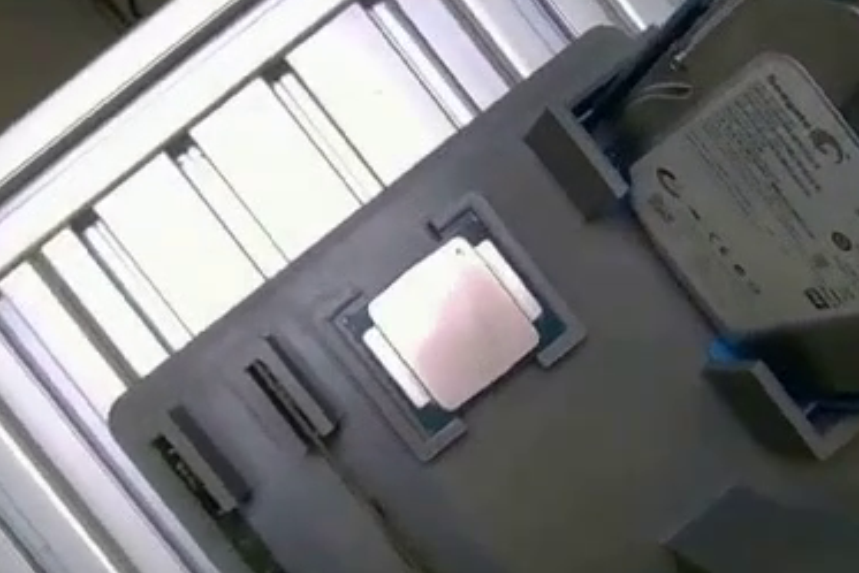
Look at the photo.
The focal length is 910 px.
Question: the square silver processor chip at pixel (457, 323) how wide
Use centimeters.
Answer: 4.8 cm

